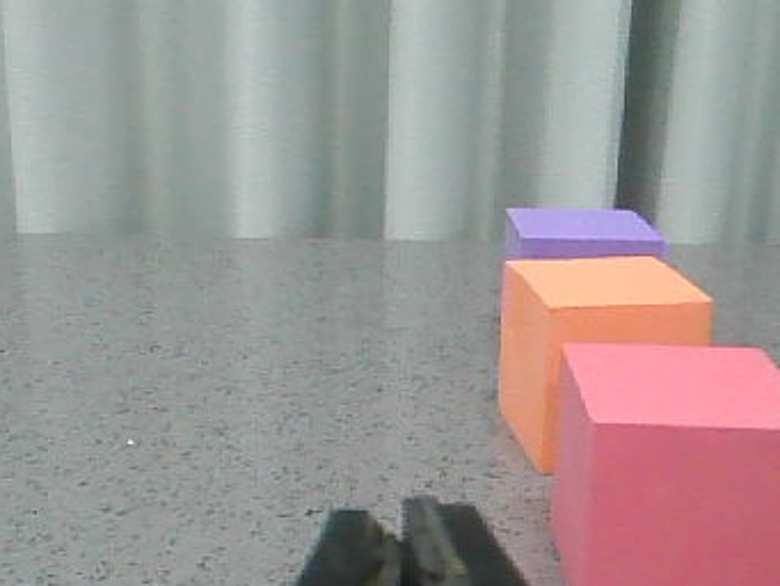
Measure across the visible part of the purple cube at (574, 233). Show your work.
Actual size ≈ 6.5 cm
Edge pixels: (506, 233), (659, 233)
Size in the image = 659 − 506 = 153 px
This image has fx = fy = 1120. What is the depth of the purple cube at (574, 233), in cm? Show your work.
Distance = focal length × actual size ÷ size in the image = 1120 × 6.5 ÷ 153 = 47.6 cm
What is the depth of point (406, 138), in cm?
69.5
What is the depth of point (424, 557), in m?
0.106
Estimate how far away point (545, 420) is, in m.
0.385
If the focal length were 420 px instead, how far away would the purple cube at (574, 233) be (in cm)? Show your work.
Distance = focal length × actual size ÷ size in the image = 420 × 6.5 ÷ 153 = 17.8 cm
